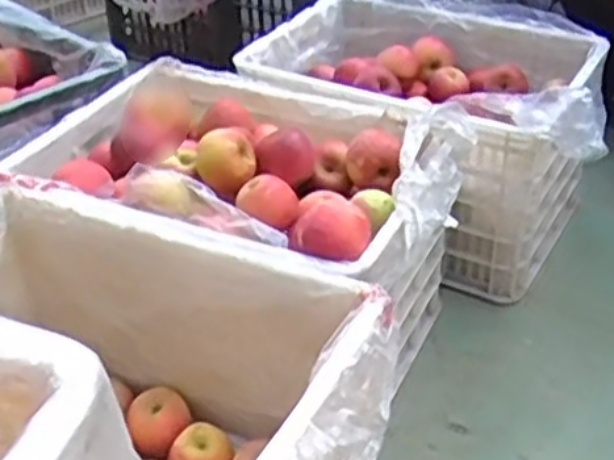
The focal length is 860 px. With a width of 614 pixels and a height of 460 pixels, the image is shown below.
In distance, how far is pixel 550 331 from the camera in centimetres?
120.4

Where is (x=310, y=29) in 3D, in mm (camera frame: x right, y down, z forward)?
(7, -342, 1472)

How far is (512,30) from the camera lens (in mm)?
1345

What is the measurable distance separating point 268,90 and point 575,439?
0.61 metres

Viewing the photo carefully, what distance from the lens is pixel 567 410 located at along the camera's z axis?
1.06 meters

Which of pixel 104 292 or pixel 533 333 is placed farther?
pixel 533 333

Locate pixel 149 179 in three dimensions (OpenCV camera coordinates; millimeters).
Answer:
(-173, -55, 951)

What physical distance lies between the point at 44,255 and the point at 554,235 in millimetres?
783

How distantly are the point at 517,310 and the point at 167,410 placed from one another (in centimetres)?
53.8

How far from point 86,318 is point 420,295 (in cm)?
42.2

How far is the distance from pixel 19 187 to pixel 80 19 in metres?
1.31

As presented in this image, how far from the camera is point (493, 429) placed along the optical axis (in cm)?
105.6

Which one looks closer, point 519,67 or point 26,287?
point 26,287

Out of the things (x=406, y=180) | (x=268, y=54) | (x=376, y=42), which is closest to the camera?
(x=406, y=180)

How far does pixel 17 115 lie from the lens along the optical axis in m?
1.18

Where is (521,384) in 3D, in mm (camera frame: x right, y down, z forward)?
(281, 203, 1125)

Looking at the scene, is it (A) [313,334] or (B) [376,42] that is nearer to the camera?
(A) [313,334]

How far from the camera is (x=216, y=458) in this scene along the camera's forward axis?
3.123 ft

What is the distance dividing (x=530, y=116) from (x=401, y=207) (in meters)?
0.28

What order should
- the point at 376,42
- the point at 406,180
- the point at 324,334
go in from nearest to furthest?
the point at 324,334 < the point at 406,180 < the point at 376,42

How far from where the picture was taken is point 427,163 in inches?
39.15

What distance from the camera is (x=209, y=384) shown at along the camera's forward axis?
995 millimetres

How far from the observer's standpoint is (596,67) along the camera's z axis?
1320 millimetres
